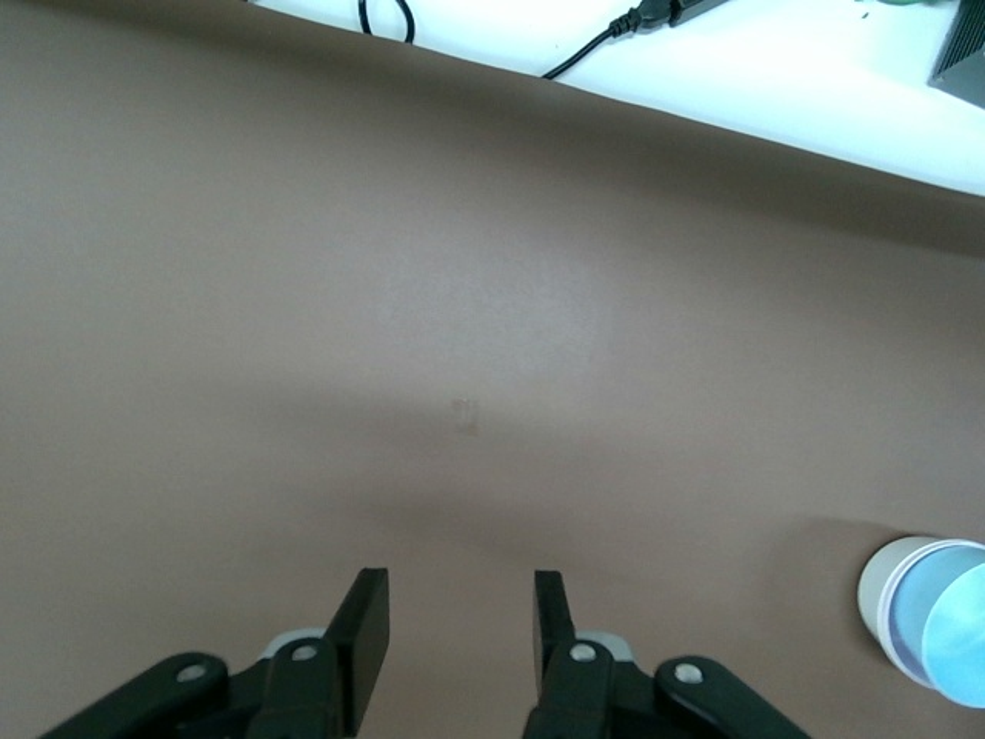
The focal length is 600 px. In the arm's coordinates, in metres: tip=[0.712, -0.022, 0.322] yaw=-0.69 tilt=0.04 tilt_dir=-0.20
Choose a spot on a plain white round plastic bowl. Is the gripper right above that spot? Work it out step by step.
Plain white round plastic bowl: pixel (921, 585)
Where the gripper would land: (472, 424)
Error right in the image: about 0.339 m
Error up in the image: about -0.123 m
Image right, in the arm's axes = (cos(yaw), sin(yaw)) = (cos(-0.69), sin(-0.69)) = (0.771, -0.637)
Image up, in the arm's axes = (-sin(yaw), cos(yaw)) = (0.637, 0.771)
Move = error right * image right + error up * image up = 0.339 * (0.771, -0.637) + (-0.123) * (0.637, 0.771) = (0.183, -0.311) m
Goal = tip + move = (0.712, -0.022) + (0.183, -0.311) = (0.895, -0.333) m
Length of the move = sqrt(0.183^2 + (-0.311)^2) = 0.361 m
Lined up (within 0.02 m)? 0.361 >= 0.02, so no
